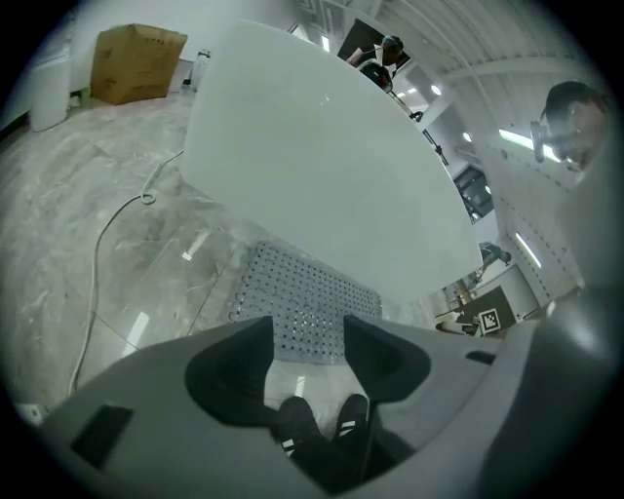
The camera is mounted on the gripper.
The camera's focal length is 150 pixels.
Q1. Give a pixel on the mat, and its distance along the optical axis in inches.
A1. 307,292, 20.4in

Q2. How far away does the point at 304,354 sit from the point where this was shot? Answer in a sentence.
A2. In this image, the depth of the point at 304,354 is roughly 15.1in.

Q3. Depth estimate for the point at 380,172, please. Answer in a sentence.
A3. The distance between the lens and the point at 380,172 is 14.5in.

